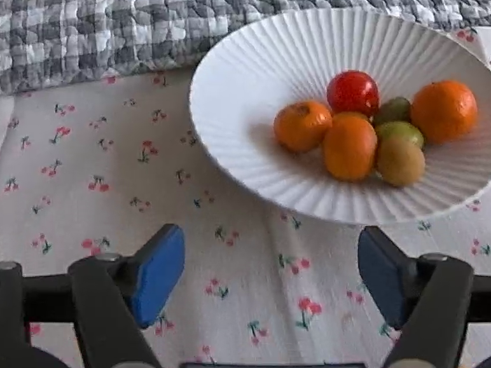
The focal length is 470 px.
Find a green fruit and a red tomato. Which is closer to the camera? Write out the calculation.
Green fruit: pixel (399, 159), depth ≈ 25.4 cm
Red tomato: pixel (350, 90), depth ≈ 31.1 cm
Compare the depths: 25.4 < 31.1
Answer: green fruit
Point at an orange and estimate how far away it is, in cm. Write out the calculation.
Location: (445, 113)
Edges: (434, 82), (452, 138)
Span in pixels = √((452 − 434)² + (138 − 82)²) = 59 px
Real span ≈ 3.6 cm
Distance = focal length × real span / span in pixels = 470 × 3.6 / 59 = 28.7 cm
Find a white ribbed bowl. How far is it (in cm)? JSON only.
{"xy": [283, 59], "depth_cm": 35.4}
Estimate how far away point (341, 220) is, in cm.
22.3
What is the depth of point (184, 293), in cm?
23.5
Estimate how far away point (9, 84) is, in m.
0.35
